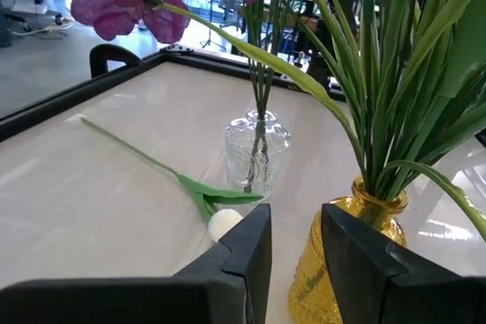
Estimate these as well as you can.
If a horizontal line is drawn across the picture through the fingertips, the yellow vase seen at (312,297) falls below it.
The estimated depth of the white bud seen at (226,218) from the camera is 27 cm.
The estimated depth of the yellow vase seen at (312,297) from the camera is 22 cm.
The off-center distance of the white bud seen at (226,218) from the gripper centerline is 5 cm left.
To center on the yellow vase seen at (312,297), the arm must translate right.
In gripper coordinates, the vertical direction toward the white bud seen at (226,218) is down.
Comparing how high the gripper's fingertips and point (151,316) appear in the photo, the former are higher.
